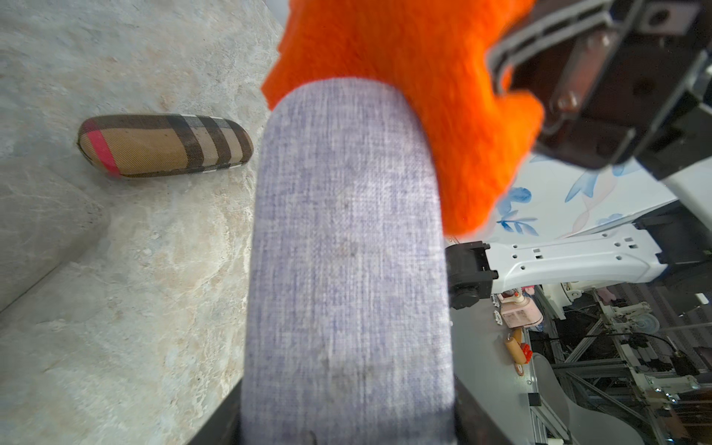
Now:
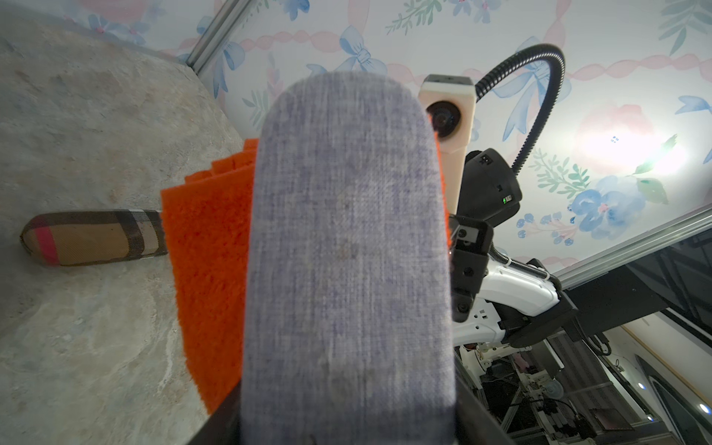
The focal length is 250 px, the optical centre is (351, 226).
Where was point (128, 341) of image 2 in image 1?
[206, 257]
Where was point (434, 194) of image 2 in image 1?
moved
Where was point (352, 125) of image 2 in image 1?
moved
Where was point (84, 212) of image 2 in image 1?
[134, 116]
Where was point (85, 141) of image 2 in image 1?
[123, 39]
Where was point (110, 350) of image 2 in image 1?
[191, 266]
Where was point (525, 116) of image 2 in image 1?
out of view
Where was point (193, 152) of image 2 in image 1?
[240, 53]
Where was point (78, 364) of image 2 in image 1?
[162, 278]
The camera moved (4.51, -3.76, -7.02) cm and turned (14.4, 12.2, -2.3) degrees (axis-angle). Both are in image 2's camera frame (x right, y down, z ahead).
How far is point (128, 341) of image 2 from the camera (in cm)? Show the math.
Same point in image 1: (206, 257)
Lens distortion: small, but non-square pixels can throw off triangulation
Estimated depth: about 28.1 cm
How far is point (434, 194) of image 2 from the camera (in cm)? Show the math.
Same point in image 1: it moved, so can't triangulate
Estimated depth: about 7.3 cm
